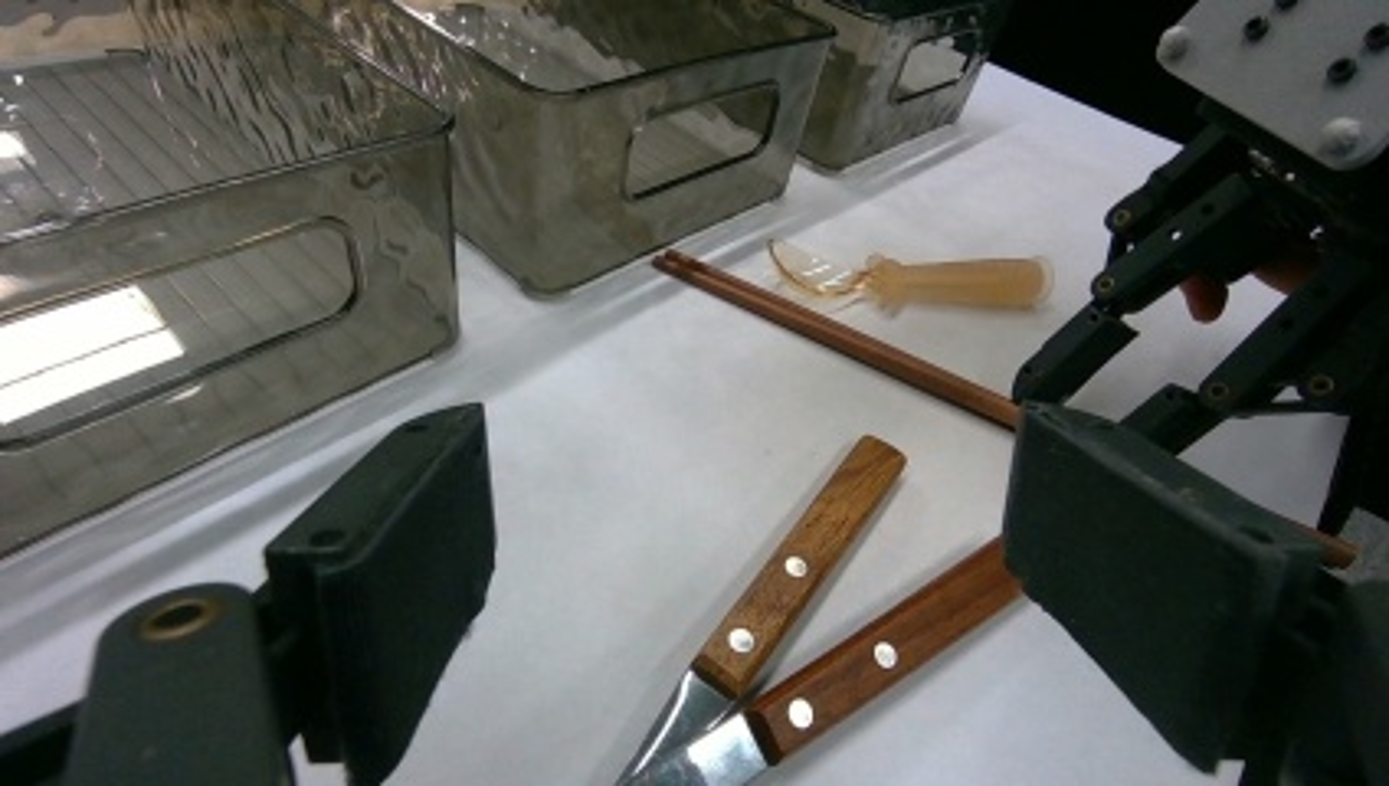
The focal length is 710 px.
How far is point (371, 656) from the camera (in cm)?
6.5
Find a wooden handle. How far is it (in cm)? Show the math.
Position in the image: (735, 653)
Edge pixels: (776, 547), (819, 577)
Size in pixels = √((819 - 776)² + (577 - 547)²) = 52 px
Physical size ≈ 1.3 cm
Distance from the camera = focal length × physical size / size in pixels = 710 × 1.3 / 52 = 17.8 cm
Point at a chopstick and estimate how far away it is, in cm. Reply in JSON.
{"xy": [905, 368], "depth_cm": 25.8}
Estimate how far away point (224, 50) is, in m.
0.267
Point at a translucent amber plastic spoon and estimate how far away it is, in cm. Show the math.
Position in the image: (971, 283)
Edge pixels: (779, 269), (1047, 289)
Size in pixels = √((1047 - 779)² + (289 - 269)²) = 269 px
Physical size ≈ 11.5 cm
Distance from the camera = focal length × physical size / size in pixels = 710 × 11.5 / 269 = 30.4 cm
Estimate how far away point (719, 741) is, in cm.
15.0
